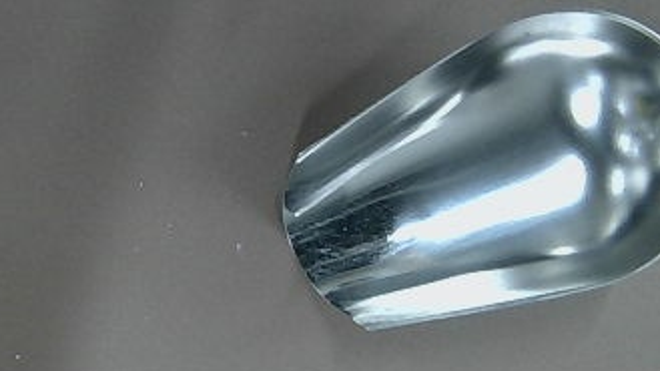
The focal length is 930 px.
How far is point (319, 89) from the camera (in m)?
0.349
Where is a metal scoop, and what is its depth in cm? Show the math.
Pixel: (506, 173)
Edges: (554, 12), (609, 283)
Size in the image = √((609 − 554)² + (283 − 12)²) = 277 px
True size ≈ 9.9 cm
Depth = focal length × true size / size in the image = 930 × 9.9 / 277 = 33.2 cm
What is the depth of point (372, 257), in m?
0.339
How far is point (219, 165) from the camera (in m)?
0.348
